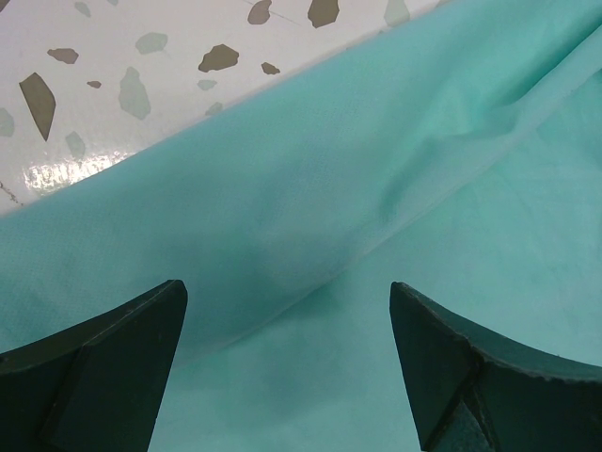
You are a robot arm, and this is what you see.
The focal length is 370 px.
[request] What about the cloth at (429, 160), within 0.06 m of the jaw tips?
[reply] No
